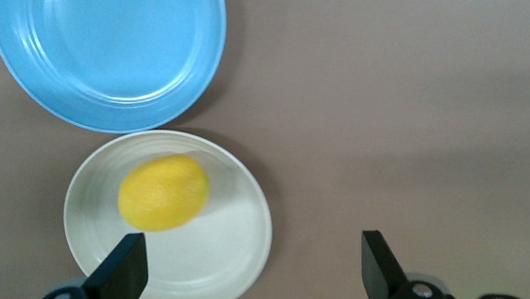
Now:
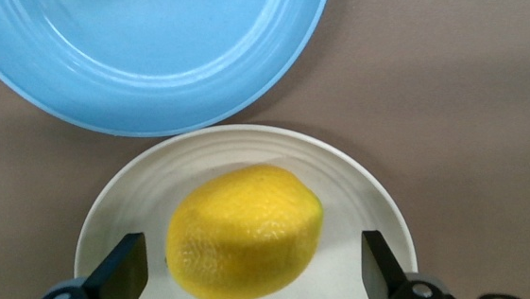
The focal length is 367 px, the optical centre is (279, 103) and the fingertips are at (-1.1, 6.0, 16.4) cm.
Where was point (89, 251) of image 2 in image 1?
[73, 198]
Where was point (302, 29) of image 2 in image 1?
[206, 77]
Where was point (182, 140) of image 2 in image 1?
[133, 137]
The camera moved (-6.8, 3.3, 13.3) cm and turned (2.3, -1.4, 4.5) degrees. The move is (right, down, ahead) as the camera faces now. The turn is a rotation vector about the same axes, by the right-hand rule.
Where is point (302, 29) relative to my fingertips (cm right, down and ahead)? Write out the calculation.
Same point in image 1: (206, 77)
Lens distortion: small
Without the rotation = (206, 77) rotated by (-2.3, 1.4, -4.5) degrees = (214, 97)
Parallax in x = 214 - 302 = -88 px
Pixels from centre = 214 - 279 = -65 px
Depth = (focal length * move right - pixels from centre * move ahead) / parallax = (367 * (-6.8) - (-65) * 13.3) / (-88) = (-2495.6 - (-864.5)) / (-88) = -1631.1 / (-88) = 18.5 cm
Right of the camera = (x - centre x) * depth / focal length = (302 - 279) * 18.5 / 367 = 1.2 cm
Down from the camera = (y - centre y) * depth / focal length = (29 - 103) * 18.5 / 367 = -3.7 cm
Offset = (right, down, depth) - fingertips = (1.2, -3.7, 18.5) - (-1.1, 6.0, 16.4) = (2.3, -9.7, 2.1) cm
If I closed now, would that point be between the fingertips? no
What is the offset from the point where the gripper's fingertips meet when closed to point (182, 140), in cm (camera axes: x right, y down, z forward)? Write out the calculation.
Same point in image 1: (133, 137)
Lens distortion: small
Without the rotation = (133, 137) rotated by (-2.3, 1.4, -4.5) degrees = (146, 163)
Parallax in x = 146 - 182 = -36 px
Pixels from centre = 146 - 279 = -133 px
Depth = (focal length * move right - pixels from centre * move ahead) / parallax = (367 * (-6.8) - (-133) * 13.3) / (-36) = (-2495.6 - (-1768.9)) / (-36) = -726.7 / (-36) = 20.2 cm
Right of the camera = (x - centre x) * depth / focal length = (182 - 279) * 20.2 / 367 = -5.3 cm
Down from the camera = (y - centre y) * depth / focal length = (140 - 103) * 20.2 / 367 = 2.0 cm
Offset = (right, down, depth) - fingertips = (-5.3, 2.0, 20.2) - (-1.1, 6.0, 16.4) = (-4.2, -4.0, 3.8) cm
If I closed now, would that point be between the fingertips? no
